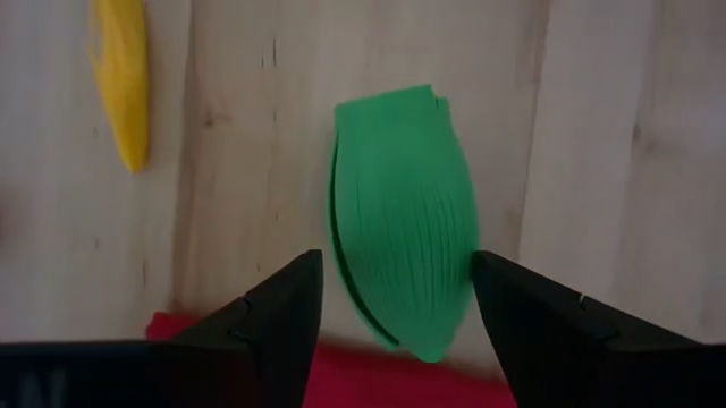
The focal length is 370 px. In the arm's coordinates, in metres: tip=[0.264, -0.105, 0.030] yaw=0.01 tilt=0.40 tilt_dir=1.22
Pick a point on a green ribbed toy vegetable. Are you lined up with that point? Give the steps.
Green ribbed toy vegetable: at (402, 207)
Going straight down, the gripper lands at: (399, 271)
Offset right in the picture ≈ 0.000 m
Offset up in the picture ≈ 0.019 m
Picture right, in the arm's axes = (cos(yaw), sin(yaw)) = (cos(0.01), sin(0.01)) = (1.000, 0.010)
Picture up, in the arm's axes = (-sin(yaw), cos(yaw)) = (-0.010, 1.000)
Move = offset right × picture right + offset up × picture up = 0.000 × (1.000, 0.010) + 0.019 × (-0.010, 1.000) = (0.000, 0.019) m
Goal = tip + move = (0.264, -0.105) + (0.000, 0.019) = (0.264, -0.086) m
Length of the move = √(0.000² + 0.019²) = 0.019 m
Lined up (within 0.02 m)? 0.019 < 0.02, so yes
